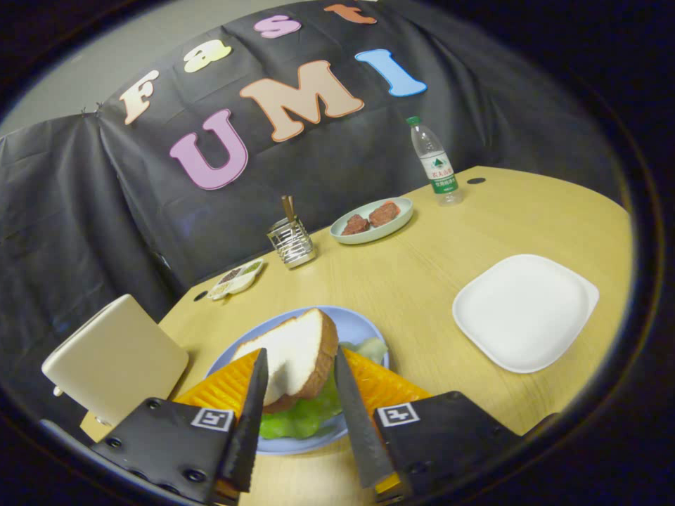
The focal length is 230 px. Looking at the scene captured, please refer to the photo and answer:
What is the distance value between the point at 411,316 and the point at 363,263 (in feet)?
0.609

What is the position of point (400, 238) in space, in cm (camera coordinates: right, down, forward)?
(12.7, -3.3, 45.0)

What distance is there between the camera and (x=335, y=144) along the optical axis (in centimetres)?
73.5

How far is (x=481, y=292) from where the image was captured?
212mm

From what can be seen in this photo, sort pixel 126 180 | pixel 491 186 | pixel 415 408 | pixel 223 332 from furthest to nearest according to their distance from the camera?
pixel 126 180
pixel 491 186
pixel 223 332
pixel 415 408

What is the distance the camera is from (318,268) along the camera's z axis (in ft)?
1.541

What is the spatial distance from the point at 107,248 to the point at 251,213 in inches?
25.38

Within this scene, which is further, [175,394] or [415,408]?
[175,394]

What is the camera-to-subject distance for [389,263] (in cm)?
37.9

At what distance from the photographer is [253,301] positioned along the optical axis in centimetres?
44.0

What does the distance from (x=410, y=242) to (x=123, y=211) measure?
110.8cm

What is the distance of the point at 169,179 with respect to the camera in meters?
0.742

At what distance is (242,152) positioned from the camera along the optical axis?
2.393ft

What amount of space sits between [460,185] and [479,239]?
390 millimetres

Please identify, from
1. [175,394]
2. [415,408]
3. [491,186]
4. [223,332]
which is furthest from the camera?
[491,186]

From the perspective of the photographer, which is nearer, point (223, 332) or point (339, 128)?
point (223, 332)

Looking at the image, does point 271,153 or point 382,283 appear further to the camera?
point 271,153

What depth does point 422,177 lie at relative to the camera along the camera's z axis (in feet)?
2.553

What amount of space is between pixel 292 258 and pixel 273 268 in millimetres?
90

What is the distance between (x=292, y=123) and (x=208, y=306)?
2.443ft

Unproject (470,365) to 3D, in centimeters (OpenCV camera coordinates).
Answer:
(12.0, 10.7, 15.1)

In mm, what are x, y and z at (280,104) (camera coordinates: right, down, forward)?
(-177, -632, 659)

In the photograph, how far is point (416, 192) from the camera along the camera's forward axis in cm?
72.2
